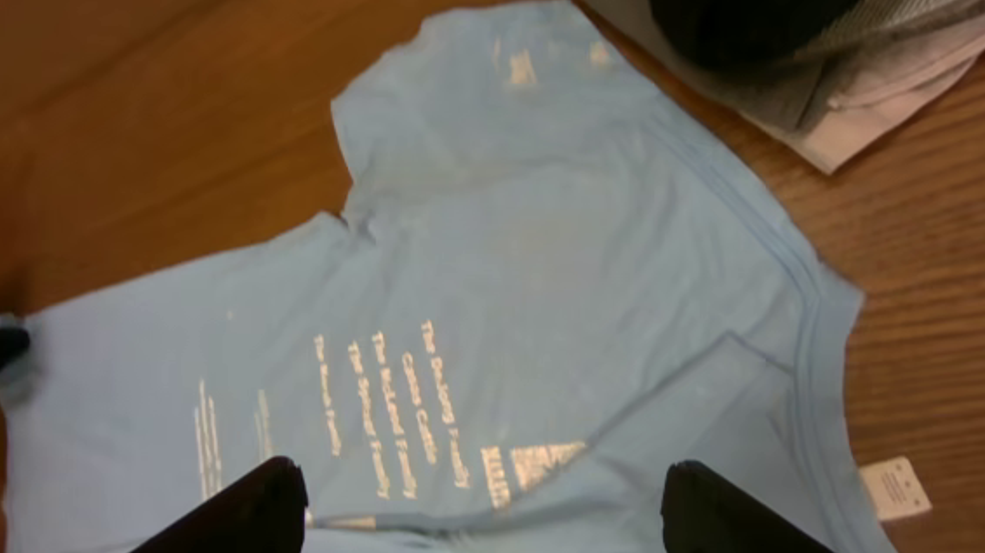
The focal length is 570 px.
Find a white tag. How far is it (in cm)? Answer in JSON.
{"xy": [895, 491], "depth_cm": 28.1}
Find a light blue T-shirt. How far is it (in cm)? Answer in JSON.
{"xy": [559, 320], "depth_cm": 35.1}
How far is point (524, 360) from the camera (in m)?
0.357
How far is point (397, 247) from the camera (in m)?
0.401
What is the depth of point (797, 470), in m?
0.297
